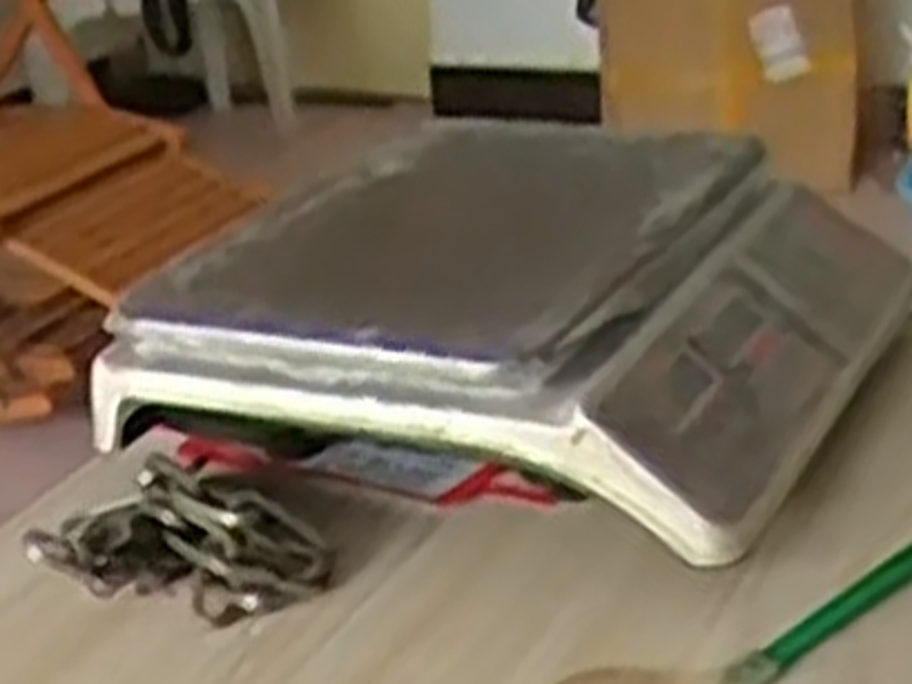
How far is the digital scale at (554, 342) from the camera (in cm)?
92.2
